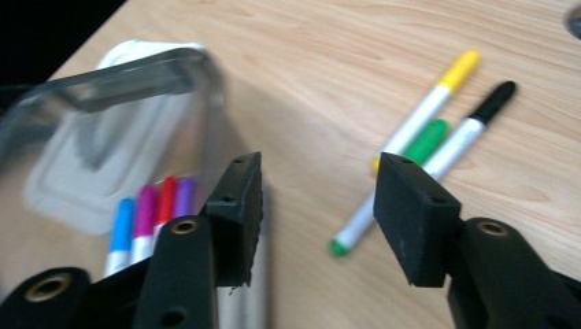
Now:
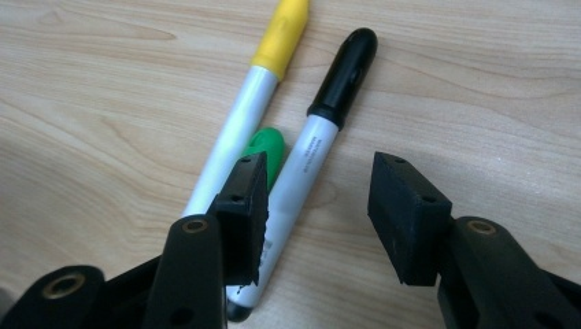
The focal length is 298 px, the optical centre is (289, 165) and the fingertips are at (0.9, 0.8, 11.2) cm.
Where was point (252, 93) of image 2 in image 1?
[432, 101]
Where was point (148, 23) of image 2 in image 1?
[364, 47]
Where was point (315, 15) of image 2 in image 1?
[479, 68]
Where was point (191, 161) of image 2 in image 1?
[381, 129]
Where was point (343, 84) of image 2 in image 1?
[492, 107]
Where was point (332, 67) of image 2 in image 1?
[489, 97]
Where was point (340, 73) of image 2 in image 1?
[492, 101]
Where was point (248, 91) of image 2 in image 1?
[429, 99]
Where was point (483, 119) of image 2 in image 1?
[574, 147]
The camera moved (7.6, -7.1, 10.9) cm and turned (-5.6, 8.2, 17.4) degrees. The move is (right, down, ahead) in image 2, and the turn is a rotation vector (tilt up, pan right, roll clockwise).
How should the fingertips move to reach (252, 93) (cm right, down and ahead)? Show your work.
In image 1: (432, 101)
Lens distortion: small
With the camera's turn undone = (432, 101) rotated by (5.6, -8.2, -17.4) degrees = (358, 41)
Shift in x = 358 - 252 = 106 px
Pixels from centre = 358 - 289 = 69 px
Depth = (focal length * move right - pixels from centre * move ahead) / shift = (298 * 7.6 - 69 * 10.9) / 106 = (2264.8 - 752.1) / 106 = 1512.7 / 106 = 14.3 cm
Right of the camera = (x - centre x) * depth / focal length = (252 - 289) * 14.3 / 298 = -1.8 cm
Down from the camera = (y - centre y) * depth / focal length = (93 - 165) * 14.3 / 298 = -3.5 cm
Offset = (right, down, depth) - fingertips = (-1.8, -3.5, 14.3) - (0.9, 0.8, 11.2) = (-2.7, -4.3, 3.1) cm
Is that point where the fingertips would close? no
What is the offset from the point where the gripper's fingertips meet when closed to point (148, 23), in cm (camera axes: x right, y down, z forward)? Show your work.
In image 1: (364, 47)
Lens distortion: small
With the camera's turn undone = (364, 47) rotated by (5.6, -8.2, -17.4) degrees = (279, 3)
Shift in x = 279 - 148 = 131 px
Pixels from centre = 279 - 289 = -10 px
Depth = (focal length * move right - pixels from centre * move ahead) / shift = (298 * 7.6 - (-10) * 10.9) / 131 = (2264.8 - (-109)) / 131 = 2373.8 / 131 = 18.1 cm
Right of the camera = (x - centre x) * depth / focal length = (148 - 289) * 18.1 / 298 = -8.6 cm
Down from the camera = (y - centre y) * depth / focal length = (23 - 165) * 18.1 / 298 = -8.6 cm
Offset = (right, down, depth) - fingertips = (-8.6, -8.6, 18.1) - (0.9, 0.8, 11.2) = (-9.5, -9.4, 6.9) cm
Is that point where the fingertips would close? no
